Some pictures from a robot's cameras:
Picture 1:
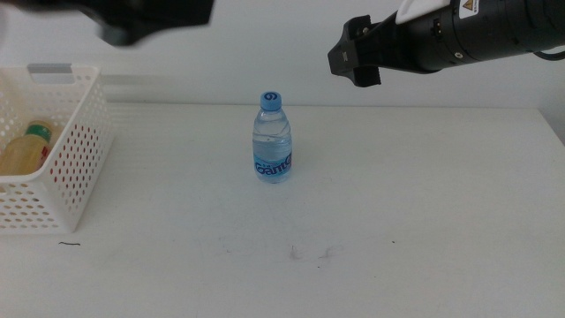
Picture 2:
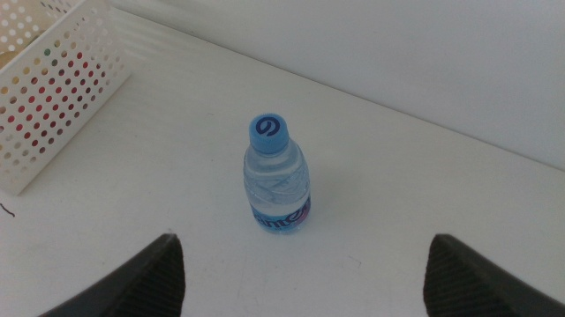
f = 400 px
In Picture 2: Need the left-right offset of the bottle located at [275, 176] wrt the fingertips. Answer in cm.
left by 1.2 centimeters
